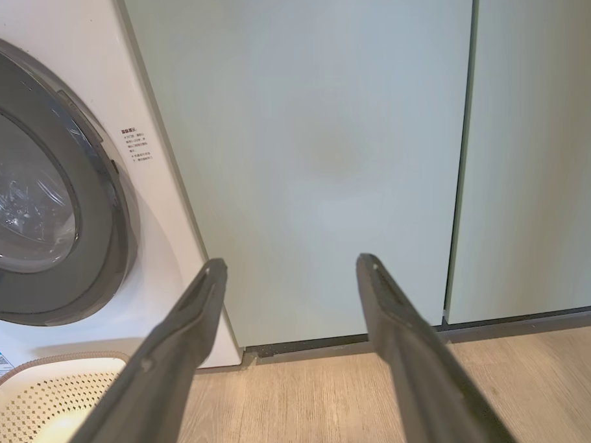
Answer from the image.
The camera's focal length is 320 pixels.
Q: How much distance separates the camera from the pale green cabinet panels @ [332, 154] in mm? Reply in plain English.
A: I'd estimate 451 millimeters.
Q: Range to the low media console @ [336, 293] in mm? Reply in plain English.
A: This photo doesn't show any low media console.
Q: Let me know whether the point at [304, 110] is farther from the camera than 200 millimeters.
A: Yes.
Q: If you measured straight from the point at [198, 437] to the point at [564, 227] with a ruler, what would you get in mm? Reply in plain English.
A: My estimate is 736 millimeters.
